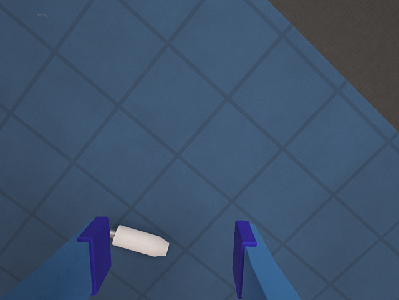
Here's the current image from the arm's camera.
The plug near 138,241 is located 5.7 centimeters from the end effector's fingertips.
